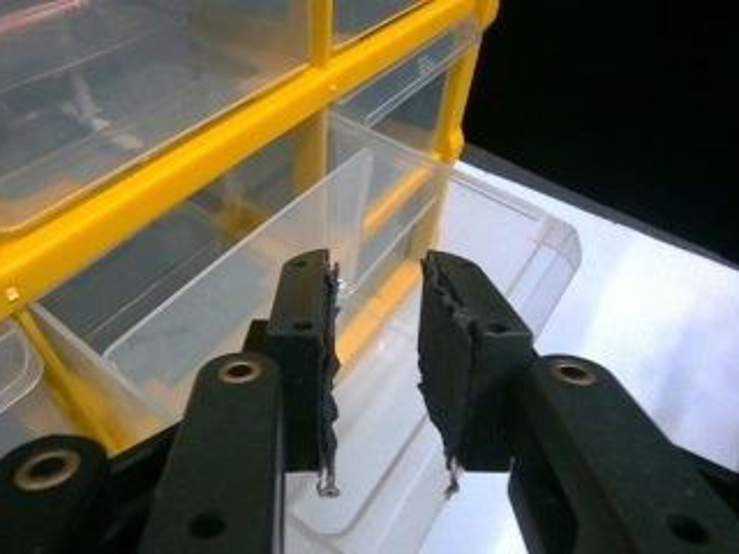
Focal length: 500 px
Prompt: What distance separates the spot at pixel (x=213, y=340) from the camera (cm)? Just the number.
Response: 15.3

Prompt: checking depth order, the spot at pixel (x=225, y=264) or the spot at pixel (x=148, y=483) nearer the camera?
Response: spot at pixel (x=148, y=483)

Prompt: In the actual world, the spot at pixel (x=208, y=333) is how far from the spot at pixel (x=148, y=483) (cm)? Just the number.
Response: 8.6

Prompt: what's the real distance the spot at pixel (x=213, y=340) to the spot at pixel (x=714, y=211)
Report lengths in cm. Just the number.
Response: 65.9

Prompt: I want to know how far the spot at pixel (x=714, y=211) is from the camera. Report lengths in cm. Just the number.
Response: 62.1

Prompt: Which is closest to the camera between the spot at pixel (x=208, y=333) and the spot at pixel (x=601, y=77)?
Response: spot at pixel (x=208, y=333)

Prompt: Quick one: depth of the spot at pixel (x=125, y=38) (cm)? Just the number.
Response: 11.3

